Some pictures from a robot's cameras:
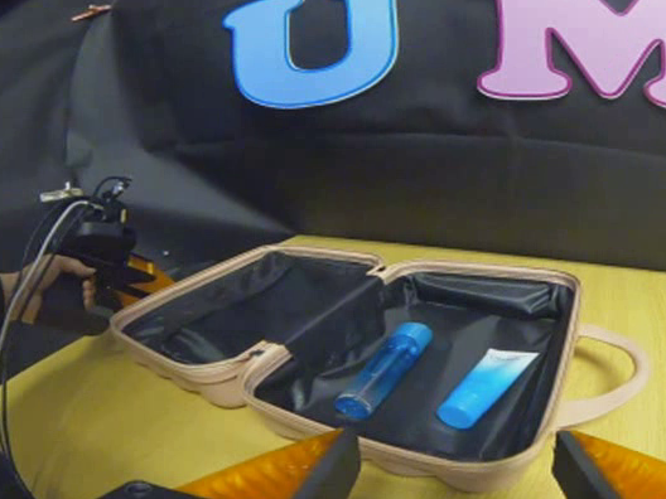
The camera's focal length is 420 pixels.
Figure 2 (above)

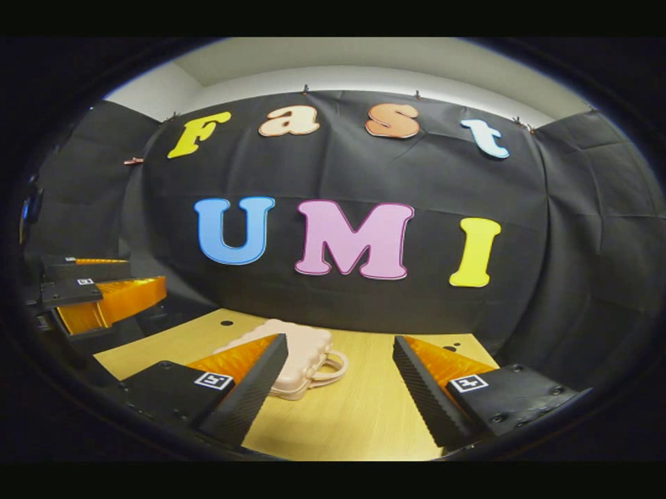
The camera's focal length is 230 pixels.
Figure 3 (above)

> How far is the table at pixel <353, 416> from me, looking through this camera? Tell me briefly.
Roughly 371 millimeters from the viewpoint.
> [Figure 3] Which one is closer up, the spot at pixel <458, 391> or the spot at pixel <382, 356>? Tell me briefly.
Going with the spot at pixel <458, 391>.
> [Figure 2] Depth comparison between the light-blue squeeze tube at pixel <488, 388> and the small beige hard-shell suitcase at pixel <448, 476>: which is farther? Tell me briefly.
It would be the light-blue squeeze tube.
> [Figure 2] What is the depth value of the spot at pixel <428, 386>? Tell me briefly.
338 millimeters or so.
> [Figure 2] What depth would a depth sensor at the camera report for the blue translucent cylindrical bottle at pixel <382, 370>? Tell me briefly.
Roughly 355 millimeters from the viewpoint.
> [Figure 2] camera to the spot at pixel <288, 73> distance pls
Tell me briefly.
I'd estimate 577 millimeters.
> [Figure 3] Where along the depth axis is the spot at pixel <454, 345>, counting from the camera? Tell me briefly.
691 millimeters or so.
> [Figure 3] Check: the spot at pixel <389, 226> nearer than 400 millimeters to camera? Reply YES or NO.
NO
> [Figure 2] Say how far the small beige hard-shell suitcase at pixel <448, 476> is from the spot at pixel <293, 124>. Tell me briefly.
Around 595 millimeters.
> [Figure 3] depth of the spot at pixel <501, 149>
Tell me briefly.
Around 659 millimeters.
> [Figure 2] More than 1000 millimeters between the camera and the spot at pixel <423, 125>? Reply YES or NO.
NO
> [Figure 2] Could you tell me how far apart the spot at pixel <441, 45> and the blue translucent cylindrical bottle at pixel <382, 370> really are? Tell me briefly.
The distance is about 471 millimeters.
